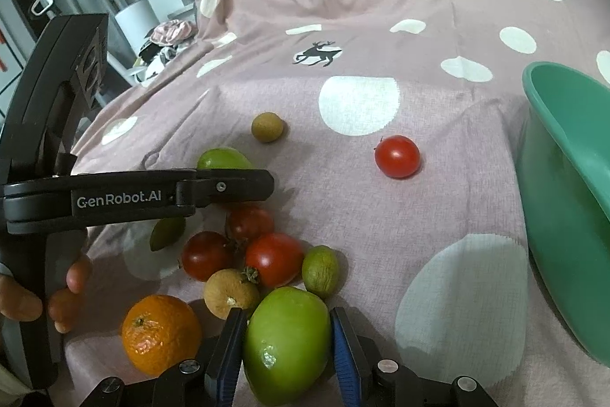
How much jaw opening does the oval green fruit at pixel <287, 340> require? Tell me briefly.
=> About 3.4 cm.
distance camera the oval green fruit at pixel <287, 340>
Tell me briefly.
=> I'd say 9.6 cm.
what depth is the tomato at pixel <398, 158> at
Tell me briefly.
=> Roughly 15.1 cm.
